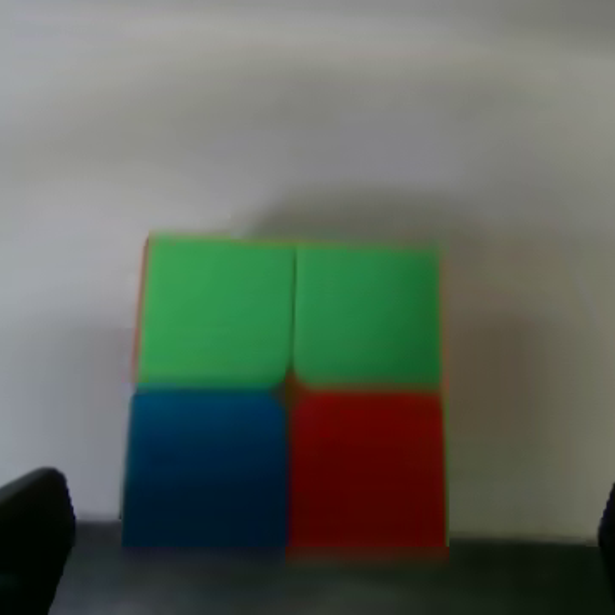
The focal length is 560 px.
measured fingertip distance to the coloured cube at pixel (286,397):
22mm
